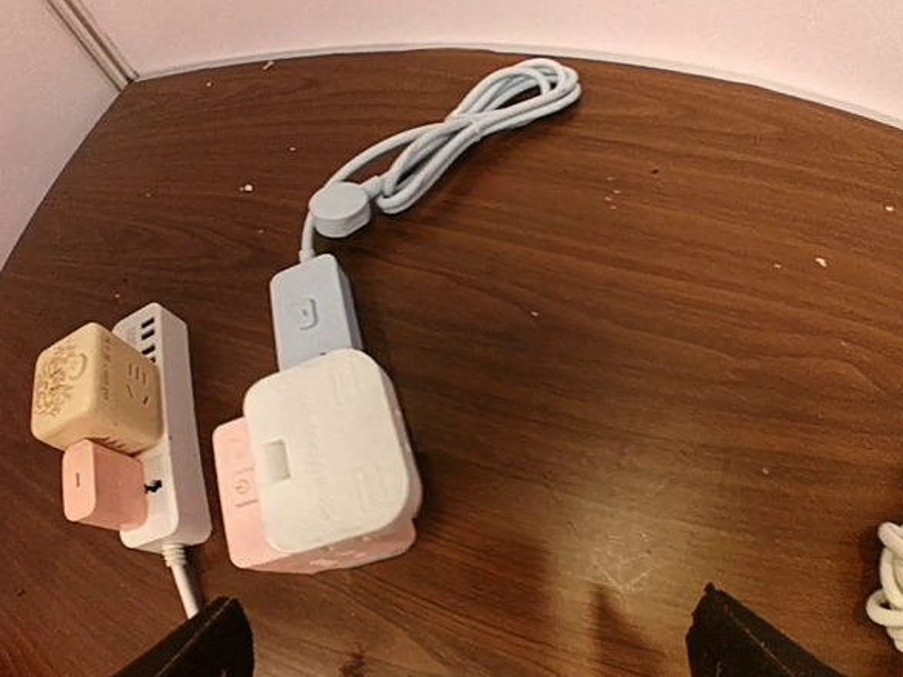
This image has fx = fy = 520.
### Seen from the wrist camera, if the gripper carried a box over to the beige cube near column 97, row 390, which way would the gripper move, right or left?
left

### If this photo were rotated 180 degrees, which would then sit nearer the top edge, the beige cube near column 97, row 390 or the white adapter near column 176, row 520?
the white adapter

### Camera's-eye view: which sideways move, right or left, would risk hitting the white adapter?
left

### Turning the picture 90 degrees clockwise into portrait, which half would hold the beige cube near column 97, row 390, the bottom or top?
top

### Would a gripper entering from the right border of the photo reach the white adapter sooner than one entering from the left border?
no

